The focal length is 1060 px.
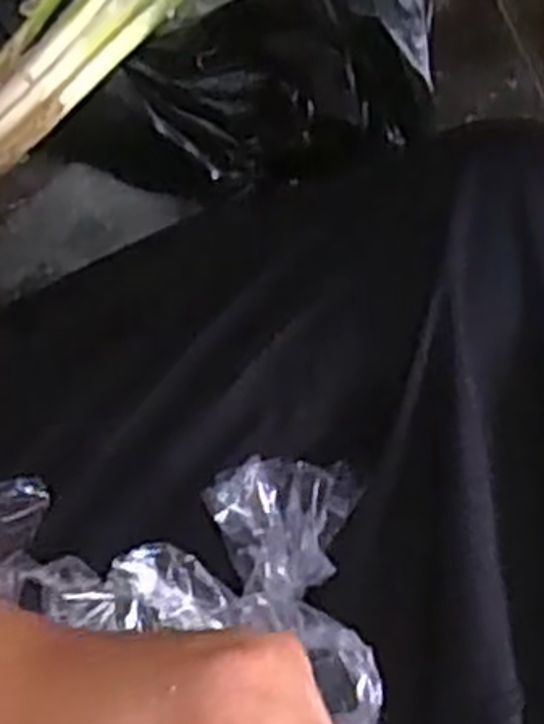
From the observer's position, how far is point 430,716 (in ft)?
1.017

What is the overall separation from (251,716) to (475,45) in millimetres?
497

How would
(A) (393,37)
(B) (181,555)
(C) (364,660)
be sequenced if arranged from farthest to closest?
(A) (393,37)
(B) (181,555)
(C) (364,660)

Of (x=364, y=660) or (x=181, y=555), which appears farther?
(x=181, y=555)

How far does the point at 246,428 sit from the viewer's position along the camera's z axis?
35.0 centimetres

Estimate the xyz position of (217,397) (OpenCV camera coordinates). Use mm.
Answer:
(-17, 11, 355)

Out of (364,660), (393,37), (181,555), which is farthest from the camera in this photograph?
(393,37)

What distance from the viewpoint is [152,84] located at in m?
0.542

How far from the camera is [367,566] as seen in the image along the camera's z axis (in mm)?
326

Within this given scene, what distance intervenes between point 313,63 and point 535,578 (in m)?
0.294

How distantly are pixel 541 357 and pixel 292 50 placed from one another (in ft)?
0.805

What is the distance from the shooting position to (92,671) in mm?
240

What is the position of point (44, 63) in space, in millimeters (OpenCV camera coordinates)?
(-109, -146, 531)

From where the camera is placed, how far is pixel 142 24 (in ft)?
1.761

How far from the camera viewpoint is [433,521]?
325 millimetres

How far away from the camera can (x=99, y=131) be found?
58.3 centimetres

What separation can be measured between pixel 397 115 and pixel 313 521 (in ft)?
0.859

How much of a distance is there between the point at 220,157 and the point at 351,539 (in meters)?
0.280

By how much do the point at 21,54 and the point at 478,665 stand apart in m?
0.376

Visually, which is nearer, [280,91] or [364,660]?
[364,660]

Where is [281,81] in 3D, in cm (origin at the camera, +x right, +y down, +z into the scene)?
(0.5, -13.9, 52.4)

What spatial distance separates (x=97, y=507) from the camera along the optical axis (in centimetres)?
35.2
